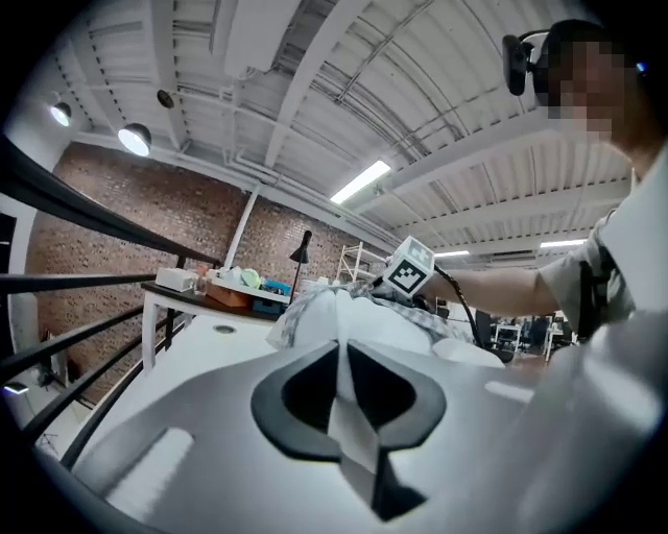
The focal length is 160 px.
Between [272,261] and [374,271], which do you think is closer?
[272,261]

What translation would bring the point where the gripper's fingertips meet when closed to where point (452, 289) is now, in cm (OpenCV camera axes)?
(20.6, -0.3, 14.9)

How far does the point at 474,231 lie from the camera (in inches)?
123.64

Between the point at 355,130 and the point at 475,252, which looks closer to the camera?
the point at 355,130

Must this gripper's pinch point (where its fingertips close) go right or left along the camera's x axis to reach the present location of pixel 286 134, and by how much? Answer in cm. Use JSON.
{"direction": "left", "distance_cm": 76.2}

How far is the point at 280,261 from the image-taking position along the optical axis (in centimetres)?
287.4

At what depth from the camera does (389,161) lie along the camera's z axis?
2116 mm

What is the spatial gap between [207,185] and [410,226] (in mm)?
4479

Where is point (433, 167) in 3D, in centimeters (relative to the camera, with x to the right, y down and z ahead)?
(122.5, -124.3, 168.9)

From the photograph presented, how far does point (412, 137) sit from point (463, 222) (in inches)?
80.17

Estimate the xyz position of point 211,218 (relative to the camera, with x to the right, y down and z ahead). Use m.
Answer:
(-2.224, -0.778, 2.265)

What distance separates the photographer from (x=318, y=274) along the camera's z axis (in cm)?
326.4

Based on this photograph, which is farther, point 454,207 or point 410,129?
point 454,207

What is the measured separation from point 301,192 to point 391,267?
117.18 inches

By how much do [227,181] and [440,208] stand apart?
13.786 feet

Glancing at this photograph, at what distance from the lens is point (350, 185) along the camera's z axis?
2.04m

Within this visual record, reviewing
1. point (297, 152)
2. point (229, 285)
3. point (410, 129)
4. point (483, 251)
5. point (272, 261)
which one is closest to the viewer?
point (229, 285)

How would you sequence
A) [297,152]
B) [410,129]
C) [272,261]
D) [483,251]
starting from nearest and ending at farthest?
[410,129], [297,152], [272,261], [483,251]

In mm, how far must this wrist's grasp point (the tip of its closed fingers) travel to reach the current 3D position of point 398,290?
195

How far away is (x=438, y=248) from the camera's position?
175.07 inches

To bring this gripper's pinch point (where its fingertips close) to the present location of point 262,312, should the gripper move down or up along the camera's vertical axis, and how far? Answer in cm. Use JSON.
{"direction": "down", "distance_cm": 18.9}

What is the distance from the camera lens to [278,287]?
101.3cm

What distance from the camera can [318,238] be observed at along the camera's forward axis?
332.6 centimetres

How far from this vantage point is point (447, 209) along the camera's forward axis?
109.66 inches

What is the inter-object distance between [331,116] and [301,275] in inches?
105.24

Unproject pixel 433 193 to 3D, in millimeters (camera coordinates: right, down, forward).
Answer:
(1725, -1273, 2504)

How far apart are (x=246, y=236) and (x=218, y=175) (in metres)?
1.31
